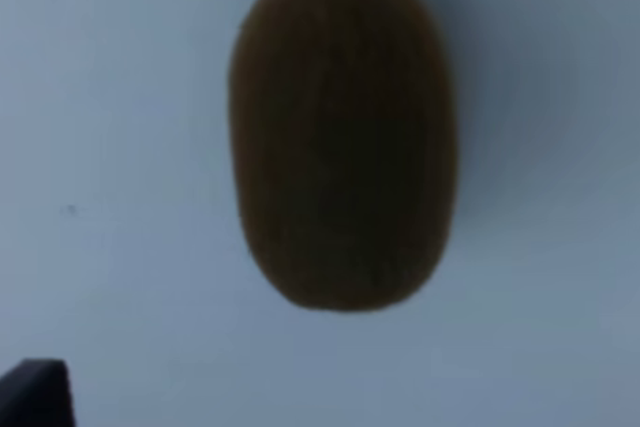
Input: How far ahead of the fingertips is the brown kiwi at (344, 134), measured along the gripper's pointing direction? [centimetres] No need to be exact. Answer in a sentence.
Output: The approach-axis offset between the TCP and the brown kiwi at (344, 134) is 7 centimetres.
